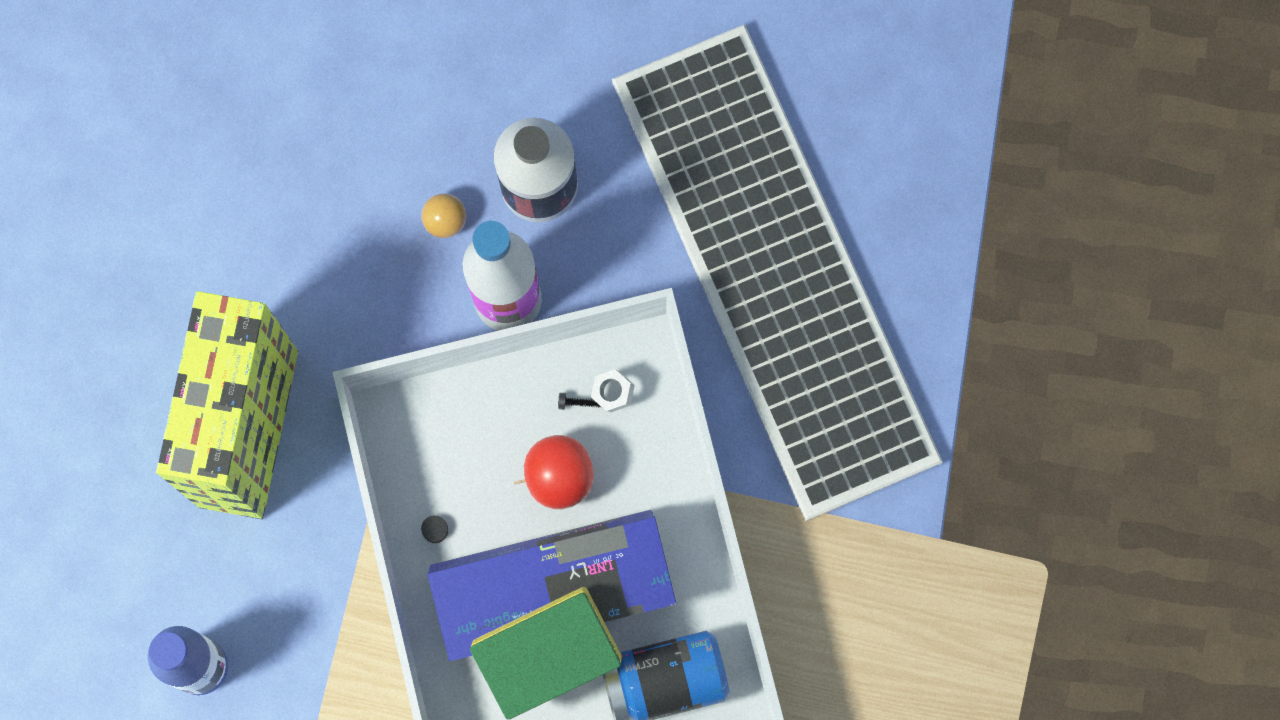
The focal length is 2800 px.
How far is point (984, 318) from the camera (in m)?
3.396
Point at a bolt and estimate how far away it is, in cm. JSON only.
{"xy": [575, 402], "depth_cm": 245.2}
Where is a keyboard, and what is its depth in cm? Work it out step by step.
Position in the image: (776, 273)
Edges: (680, 51), (874, 492)
Size in the image = √((874 - 680)² + (492 - 51)²) = 482 px
Real size ≈ 43.4 cm
Depth = focal length · real size / size in the image = 2800 · 43.4 / 482 = 252.1 cm
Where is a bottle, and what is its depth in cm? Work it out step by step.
Position in the image: (536, 169)
Edges: (498, 179), (574, 160)
Size in the image = √((574 - 498)² + (179 - 160)²) = 78 px
Real size ≈ 6.7 cm
Depth = focal length · real size / size in the image = 2800 · 6.7 / 78 = 240.5 cm
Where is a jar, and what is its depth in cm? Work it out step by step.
Position in the image: (667, 678)
Edges: (607, 693), (723, 664)
Size in the image = √((723 - 607)² + (693 - 664)²) = 120 px
Real size ≈ 10.1 cm
Depth = focal length · real size / size in the image = 2800 · 10.1 / 120 = 235.7 cm
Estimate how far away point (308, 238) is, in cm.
249.8
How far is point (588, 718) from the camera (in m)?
2.410
